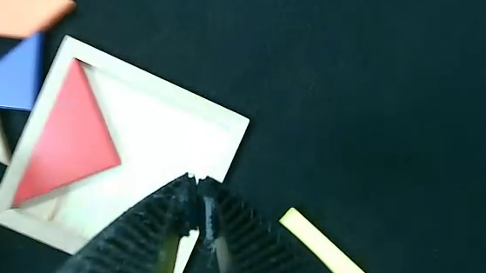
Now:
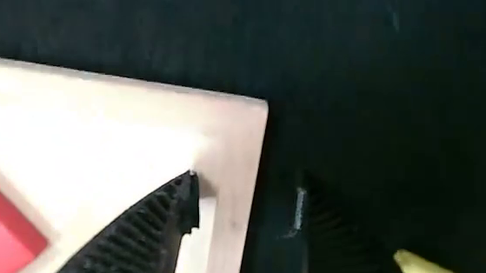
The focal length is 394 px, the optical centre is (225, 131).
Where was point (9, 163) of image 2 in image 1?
[116, 110]
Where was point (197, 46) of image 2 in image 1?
[223, 80]
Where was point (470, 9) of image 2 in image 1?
[337, 96]
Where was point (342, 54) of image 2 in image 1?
[284, 100]
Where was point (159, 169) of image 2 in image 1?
[189, 131]
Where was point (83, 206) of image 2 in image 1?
[144, 141]
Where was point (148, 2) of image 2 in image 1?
[208, 56]
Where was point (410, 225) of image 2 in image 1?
[299, 191]
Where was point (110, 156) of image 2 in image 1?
[168, 119]
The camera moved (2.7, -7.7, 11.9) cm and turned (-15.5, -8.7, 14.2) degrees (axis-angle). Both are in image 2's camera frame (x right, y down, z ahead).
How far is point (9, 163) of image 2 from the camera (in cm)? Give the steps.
Match in image 1: (116, 110)
Lens distortion: small
With the camera's turn undone = (116, 110) rotated by (15.5, 8.7, -14.2) degrees = (160, 23)
Disparity in x = 160 - 9 = 151 px
Pixels from centre = 160 - 225 = -65 px
Depth = (focal length · move right - pixels from centre · move ahead) / disparity = (394 · 2.7 - (-65) · 11.9) / 151 = (1063.8 - (-773.5)) / 151 = 1837.3 / 151 = 12.2 cm
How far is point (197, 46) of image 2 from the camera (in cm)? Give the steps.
Match in image 1: (223, 80)
Lens distortion: small
With the camera's turn undone = (223, 80) rotated by (15.5, 8.7, -14.2) degrees = (258, -41)
Disparity in y = -41 - 46 = -87 px
Pixels from centre = -41 - 131 = -172 px
Depth = (focal length · move down - pixels from centre · move ahead) / disparity = (394 · (-7.7) - (-172) · 11.9) / (-87) = (-3033.8 - (-2046.8)) / (-87) = -987 / (-87) = 11.3 cm
